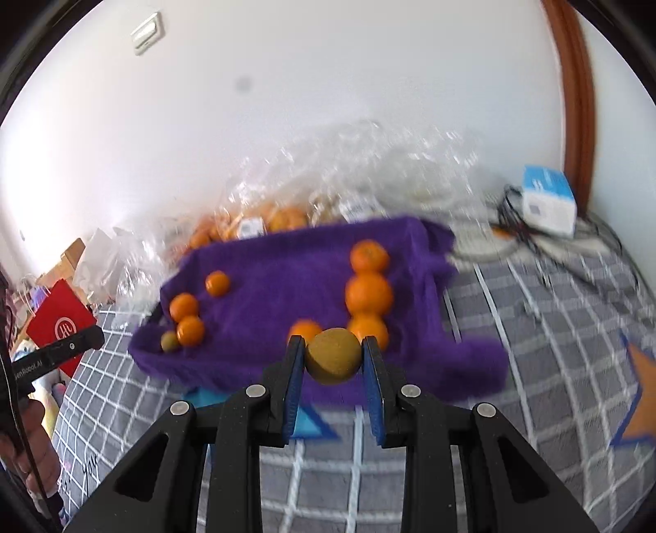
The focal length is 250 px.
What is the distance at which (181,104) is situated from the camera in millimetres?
344

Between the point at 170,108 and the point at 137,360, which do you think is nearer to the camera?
the point at 137,360

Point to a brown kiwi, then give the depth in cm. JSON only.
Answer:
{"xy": [333, 361], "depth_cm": 10.5}

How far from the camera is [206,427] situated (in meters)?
0.062

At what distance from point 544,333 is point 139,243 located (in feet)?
1.998

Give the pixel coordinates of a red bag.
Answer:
[62, 328]

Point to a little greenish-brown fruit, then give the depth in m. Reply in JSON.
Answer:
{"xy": [168, 341], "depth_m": 0.239}

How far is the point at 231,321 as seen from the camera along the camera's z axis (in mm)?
267

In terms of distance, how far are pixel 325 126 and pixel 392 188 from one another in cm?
16.4

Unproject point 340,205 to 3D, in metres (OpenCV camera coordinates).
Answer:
(0.010, -0.103, 0.344)

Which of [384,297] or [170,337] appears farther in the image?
[170,337]

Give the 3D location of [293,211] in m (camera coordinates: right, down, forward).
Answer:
(-0.064, -0.108, 0.393)

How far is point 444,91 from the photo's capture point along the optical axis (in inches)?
11.91

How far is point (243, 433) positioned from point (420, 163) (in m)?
0.372

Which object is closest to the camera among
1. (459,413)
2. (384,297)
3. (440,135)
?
(459,413)

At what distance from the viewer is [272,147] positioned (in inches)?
15.92

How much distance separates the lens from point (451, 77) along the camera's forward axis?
283 millimetres

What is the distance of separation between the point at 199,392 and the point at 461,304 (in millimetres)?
270

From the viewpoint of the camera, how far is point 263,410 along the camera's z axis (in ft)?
0.235

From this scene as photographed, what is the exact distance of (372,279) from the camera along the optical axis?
8.40 inches
